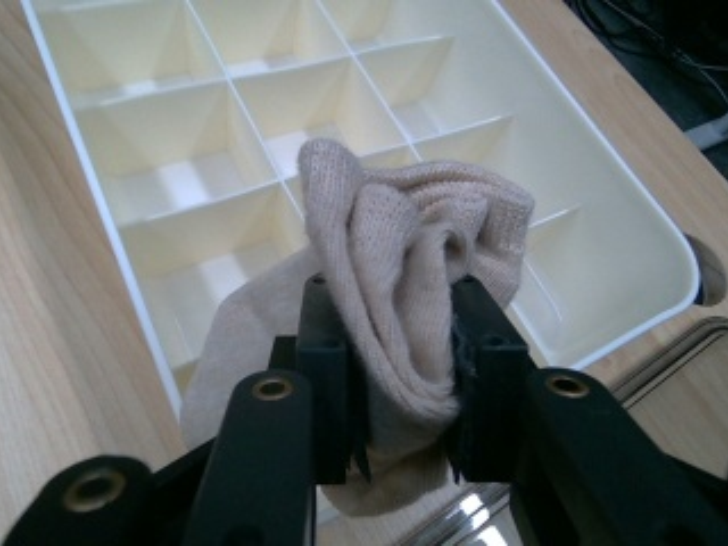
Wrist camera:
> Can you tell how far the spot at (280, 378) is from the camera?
Approx. 6.8 cm.
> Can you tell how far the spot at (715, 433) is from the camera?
Approx. 25.2 cm.
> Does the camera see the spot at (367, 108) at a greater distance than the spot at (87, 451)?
Yes.
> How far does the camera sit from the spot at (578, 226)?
Approx. 23.9 cm.
